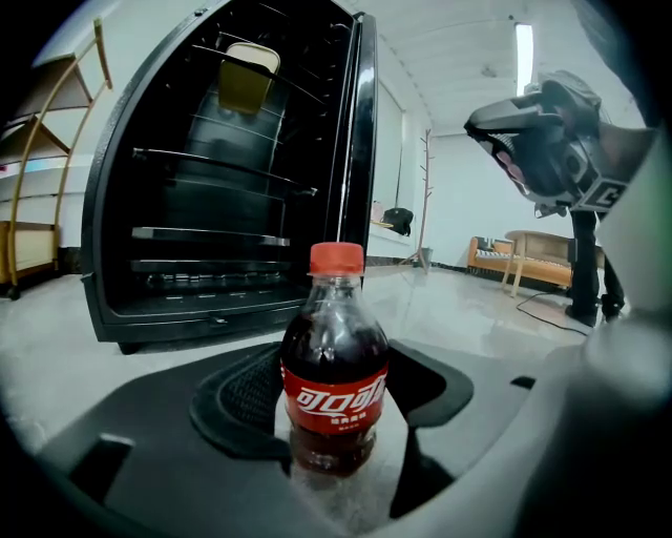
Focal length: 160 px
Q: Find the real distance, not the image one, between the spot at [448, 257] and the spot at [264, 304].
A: About 328 centimeters.
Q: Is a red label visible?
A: yes
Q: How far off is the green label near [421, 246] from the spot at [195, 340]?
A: I don't see any green label in this image.
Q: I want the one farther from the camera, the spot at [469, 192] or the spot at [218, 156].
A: The spot at [469, 192] is the more distant one.
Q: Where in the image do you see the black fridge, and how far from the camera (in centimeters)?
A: [211, 188], 28 centimeters
